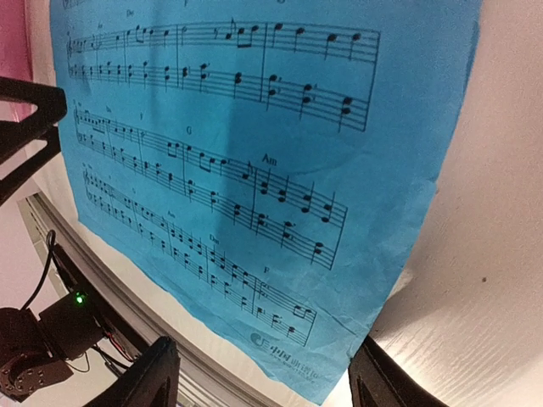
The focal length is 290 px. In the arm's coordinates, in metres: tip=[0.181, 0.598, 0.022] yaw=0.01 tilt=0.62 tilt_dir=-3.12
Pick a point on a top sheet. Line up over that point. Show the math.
Top sheet: at (255, 146)
Spot straight below the gripper: (287, 324)
Offset right in the picture ~ -0.012 m
Offset up in the picture ~ 0.067 m
Picture right, in the arm's axes = (cos(yaw), sin(yaw)) = (cos(0.01), sin(0.01)) = (1.000, 0.010)
Picture up, in the arm's axes = (-sin(yaw), cos(yaw)) = (-0.010, 1.000)
Move = offset right * picture right + offset up * picture up = -0.012 * (1.000, 0.010) + 0.067 * (-0.010, 1.000) = (-0.013, 0.067) m
Goal = tip + move = (0.181, 0.598) + (-0.013, 0.067) = (0.168, 0.665) m
Distance to move = sqrt((-0.013)**2 + 0.067**2) = 0.068 m
Already lined up (within 0.02 m)? 0.068 >= 0.02, so no
